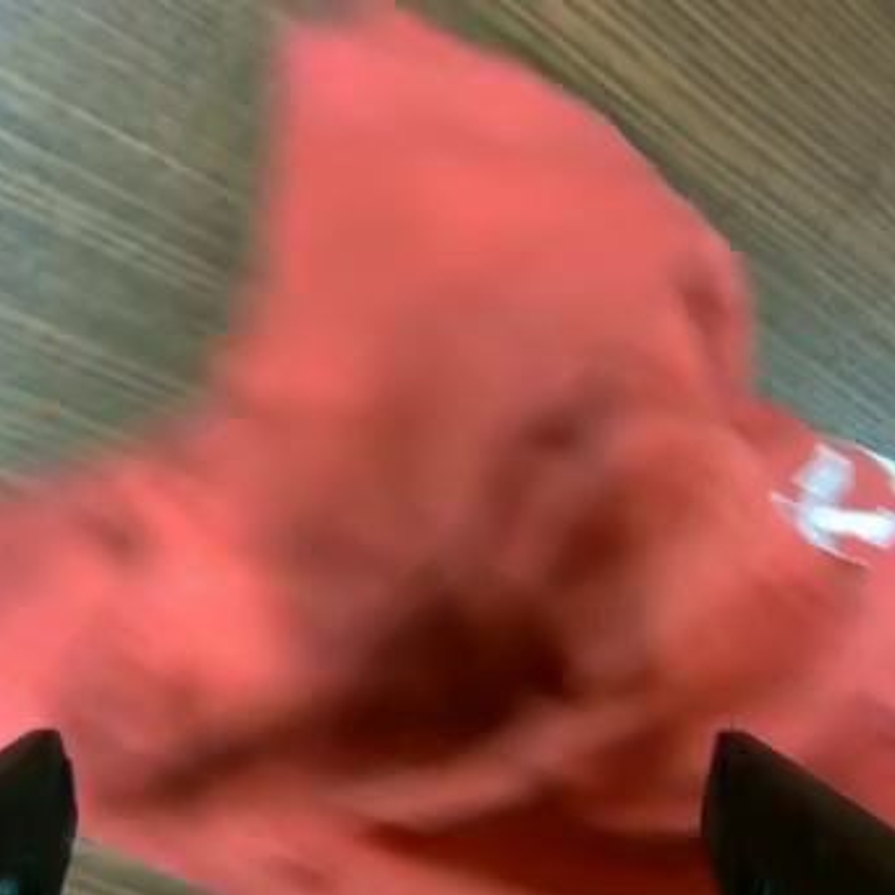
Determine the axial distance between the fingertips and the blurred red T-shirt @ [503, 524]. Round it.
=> 9 centimetres
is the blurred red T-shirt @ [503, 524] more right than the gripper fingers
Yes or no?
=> yes
